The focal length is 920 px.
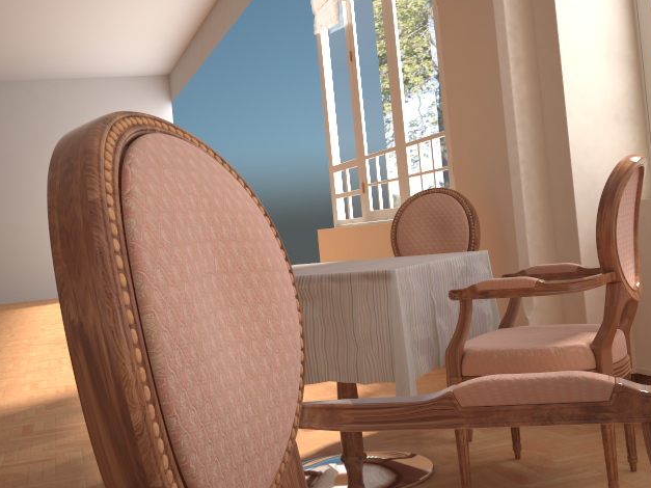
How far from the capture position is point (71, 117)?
17062mm

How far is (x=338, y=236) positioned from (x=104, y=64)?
33.6 ft

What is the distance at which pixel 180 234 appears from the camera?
2.55ft

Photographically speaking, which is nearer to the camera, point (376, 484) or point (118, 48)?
point (376, 484)

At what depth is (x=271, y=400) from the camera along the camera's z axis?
0.89m

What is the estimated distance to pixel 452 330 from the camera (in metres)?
2.79

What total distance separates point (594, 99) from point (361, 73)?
3398 millimetres

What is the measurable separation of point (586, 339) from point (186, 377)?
1998 mm

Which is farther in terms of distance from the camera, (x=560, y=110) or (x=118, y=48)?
(x=118, y=48)

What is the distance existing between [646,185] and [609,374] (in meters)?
1.34

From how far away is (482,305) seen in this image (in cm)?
305

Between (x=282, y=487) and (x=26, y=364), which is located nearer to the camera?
(x=282, y=487)

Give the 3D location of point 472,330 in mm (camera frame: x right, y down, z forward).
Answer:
(473, 277, 2951)

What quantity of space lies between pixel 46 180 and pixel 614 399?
16.9 meters

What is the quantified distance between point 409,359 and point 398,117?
12.5 ft

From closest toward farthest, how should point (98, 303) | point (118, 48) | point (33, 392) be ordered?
point (98, 303) → point (33, 392) → point (118, 48)

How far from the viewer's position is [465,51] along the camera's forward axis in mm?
3907

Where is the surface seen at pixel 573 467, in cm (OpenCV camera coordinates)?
(76, 69, 284)

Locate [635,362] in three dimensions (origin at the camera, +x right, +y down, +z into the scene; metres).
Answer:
(1.20, 0.46, 3.54)

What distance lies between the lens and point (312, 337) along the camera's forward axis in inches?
102

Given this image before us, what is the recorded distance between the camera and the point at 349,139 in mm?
7174

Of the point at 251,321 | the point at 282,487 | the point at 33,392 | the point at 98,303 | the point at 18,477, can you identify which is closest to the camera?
the point at 98,303

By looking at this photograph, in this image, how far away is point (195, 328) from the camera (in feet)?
2.48
